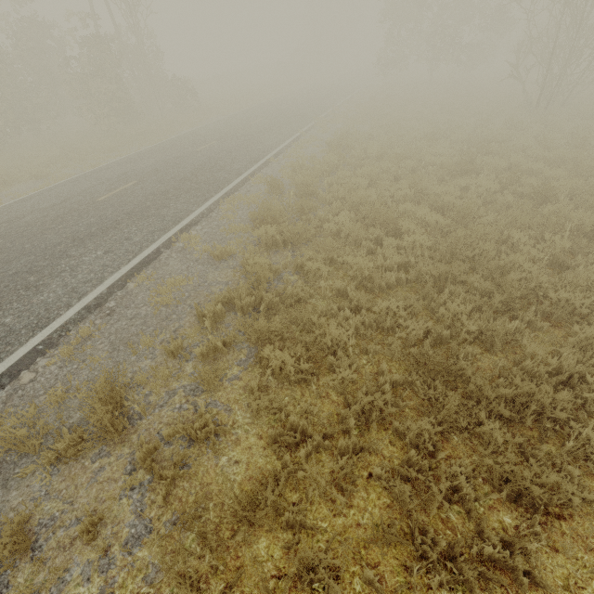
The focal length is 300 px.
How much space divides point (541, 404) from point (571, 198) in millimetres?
7597

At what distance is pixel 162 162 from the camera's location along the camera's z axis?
12430mm

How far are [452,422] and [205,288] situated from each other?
4.76 meters

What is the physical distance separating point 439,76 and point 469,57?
7.58 meters

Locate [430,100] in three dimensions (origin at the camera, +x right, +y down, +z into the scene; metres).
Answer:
(9.00, -13.27, 20.08)

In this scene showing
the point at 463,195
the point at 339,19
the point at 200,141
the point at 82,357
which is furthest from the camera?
the point at 339,19

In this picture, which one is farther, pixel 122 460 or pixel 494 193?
pixel 494 193

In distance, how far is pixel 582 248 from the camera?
6188 millimetres

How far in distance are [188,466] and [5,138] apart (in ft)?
75.7

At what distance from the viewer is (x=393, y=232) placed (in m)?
7.34

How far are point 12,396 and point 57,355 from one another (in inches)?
30.4

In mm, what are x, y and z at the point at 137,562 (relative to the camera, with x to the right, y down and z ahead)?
(-1513, 2527, 2822)

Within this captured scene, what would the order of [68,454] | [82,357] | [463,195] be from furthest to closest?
[463,195], [82,357], [68,454]

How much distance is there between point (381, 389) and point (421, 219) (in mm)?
5142

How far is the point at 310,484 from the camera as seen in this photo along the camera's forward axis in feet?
11.0

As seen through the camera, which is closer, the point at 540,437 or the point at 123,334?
the point at 540,437

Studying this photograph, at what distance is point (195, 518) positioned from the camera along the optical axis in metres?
3.04

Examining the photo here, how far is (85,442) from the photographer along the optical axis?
12.2 ft

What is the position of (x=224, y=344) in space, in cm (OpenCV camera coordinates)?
(-116, 76, 475)

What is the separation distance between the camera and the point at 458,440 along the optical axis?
334 cm

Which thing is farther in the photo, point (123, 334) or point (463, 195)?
point (463, 195)

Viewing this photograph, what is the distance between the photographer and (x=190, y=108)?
24.6m

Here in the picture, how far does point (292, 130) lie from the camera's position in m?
16.2
